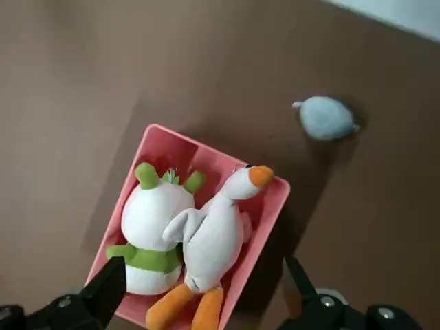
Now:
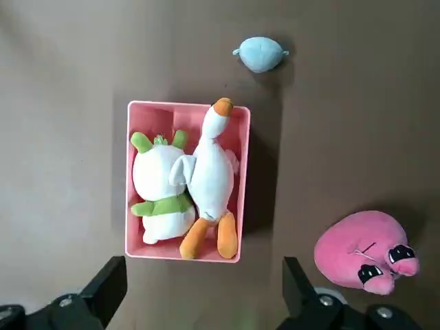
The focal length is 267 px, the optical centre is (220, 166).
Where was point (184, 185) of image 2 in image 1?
[179, 242]
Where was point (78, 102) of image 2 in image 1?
[95, 95]
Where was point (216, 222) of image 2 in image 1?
[201, 293]
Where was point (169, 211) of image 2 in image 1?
[150, 267]
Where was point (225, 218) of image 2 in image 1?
[213, 294]
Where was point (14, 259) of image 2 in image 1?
out of view
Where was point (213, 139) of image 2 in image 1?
[234, 200]
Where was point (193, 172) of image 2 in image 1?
[195, 232]
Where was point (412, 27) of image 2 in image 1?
out of view
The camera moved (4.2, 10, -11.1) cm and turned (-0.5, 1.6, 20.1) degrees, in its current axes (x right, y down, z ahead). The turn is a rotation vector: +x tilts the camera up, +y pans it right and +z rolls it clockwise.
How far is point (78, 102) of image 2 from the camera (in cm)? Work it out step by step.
Match in image 1: (95, 95)
Lens distortion: small
Corrected for the turn = (95, 95) rotated by (0.5, -1.6, -20.1) degrees = (68, 141)
Shift in y = 141 − 102 = 39 px
Pixels from centre = 141 − 166 = -25 px
Depth = (focal length × move down − pixels from centre × move ahead) ÷ shift = (267 × 10 − (-25) × (-11.1)) ÷ 39 = (2670 − 277.5) ÷ 39 = 2392.5 ÷ 39 = 61.3 cm
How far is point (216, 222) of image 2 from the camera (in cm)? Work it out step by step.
Match in image 1: (201, 293)
Lens distortion: small
Corrected for the turn = (201, 293) rotated by (0.5, -1.6, -20.1) degrees = (238, 290)
Shift in y = 290 − 222 = 68 px
Pixels from centre = 290 − 166 = 124 px
Depth = (focal length × move down − pixels from centre × move ahead) ÷ shift = (267 × 10 − 124 × (-11.1)) ÷ 68 = (2670 − (-1376.4)) ÷ 68 = 4046.4 ÷ 68 = 59.5 cm
